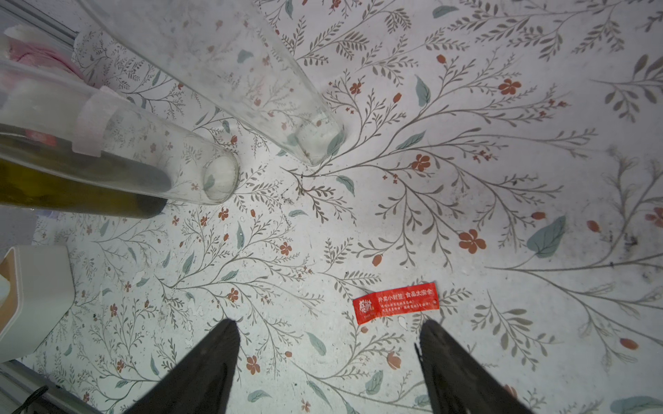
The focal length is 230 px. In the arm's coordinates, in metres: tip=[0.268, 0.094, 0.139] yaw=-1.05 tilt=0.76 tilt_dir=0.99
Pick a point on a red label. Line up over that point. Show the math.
Red label: pixel (396, 302)
Spot straight below the gripper: (386, 289)
Gap right in the image ~ 0.007 m
Gap up in the image ~ -0.010 m
Image right, in the arm's axes = (cos(yaw), sin(yaw)) = (cos(-1.05), sin(-1.05)) = (0.498, -0.867)
Image up, in the arm's axes = (-sin(yaw), cos(yaw)) = (0.867, 0.498)
Move = gap right * image right + gap up * image up = 0.007 * (0.498, -0.867) + (-0.010) * (0.867, 0.498) = (-0.005, -0.011) m
Goal = tip + move = (0.268, 0.094) + (-0.005, -0.011) = (0.263, 0.083) m
Distance to move = sqrt((-0.005)**2 + (-0.011)**2) = 0.012 m
Lined up before the move (within 0.02 m)? 0.012 < 0.02, so yes
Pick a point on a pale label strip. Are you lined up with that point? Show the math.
Pale label strip: pixel (87, 122)
Spot straight below the gripper: (386, 289)
Gap right in the image ~ -0.191 m
Gap up in the image ~ 0.119 m
Image right, in the arm's axes = (cos(yaw), sin(yaw)) = (cos(-1.05), sin(-1.05)) = (0.498, -0.867)
Image up, in the arm's axes = (-sin(yaw), cos(yaw)) = (0.867, 0.498)
Move = gap right * image right + gap up * image up = -0.191 * (0.498, -0.867) + 0.119 * (0.867, 0.498) = (0.008, 0.225) m
Goal = tip + move = (0.268, 0.094) + (0.008, 0.225) = (0.276, 0.319) m
Distance to move = sqrt(0.008**2 + 0.225**2) = 0.225 m
Lined up (within 0.02 m)? 0.225 >= 0.02, so no
